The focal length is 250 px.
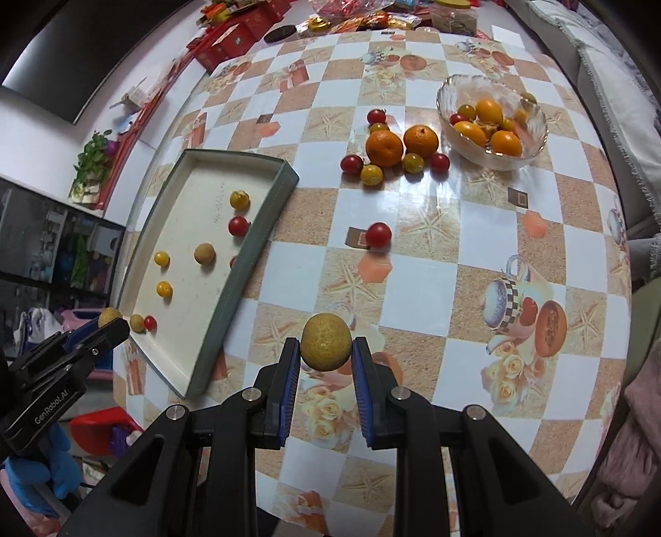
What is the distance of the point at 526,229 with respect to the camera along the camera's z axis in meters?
0.19

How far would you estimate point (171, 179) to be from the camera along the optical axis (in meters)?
0.32

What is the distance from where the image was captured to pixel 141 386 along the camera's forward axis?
0.31 m

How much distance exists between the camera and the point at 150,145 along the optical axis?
3.995 feet

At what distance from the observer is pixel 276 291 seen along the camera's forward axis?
10.20 inches

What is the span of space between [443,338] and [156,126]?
6.350 feet

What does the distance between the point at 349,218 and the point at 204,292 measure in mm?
191

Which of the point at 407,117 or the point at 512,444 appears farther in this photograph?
the point at 407,117

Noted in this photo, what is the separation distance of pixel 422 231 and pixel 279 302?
0.518 ft

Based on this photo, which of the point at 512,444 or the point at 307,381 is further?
the point at 307,381

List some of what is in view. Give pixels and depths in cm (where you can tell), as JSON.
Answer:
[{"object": "checkered table", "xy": [434, 256], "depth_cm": 21.7}, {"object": "tray", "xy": [256, 231], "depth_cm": 25.0}, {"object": "glass bowl", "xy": [533, 123]}]

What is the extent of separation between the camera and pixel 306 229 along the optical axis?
0.26 meters

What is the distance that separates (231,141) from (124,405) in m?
0.50

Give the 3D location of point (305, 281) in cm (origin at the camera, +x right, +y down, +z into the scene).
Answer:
(-1.8, -0.1, 25.1)

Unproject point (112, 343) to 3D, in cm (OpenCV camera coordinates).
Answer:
(-15.8, 4.6, 13.6)

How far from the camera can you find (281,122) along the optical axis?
30.4cm

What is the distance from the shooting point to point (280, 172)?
242 millimetres

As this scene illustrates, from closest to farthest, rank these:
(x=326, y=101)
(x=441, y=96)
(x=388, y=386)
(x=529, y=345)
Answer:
(x=388, y=386), (x=529, y=345), (x=441, y=96), (x=326, y=101)
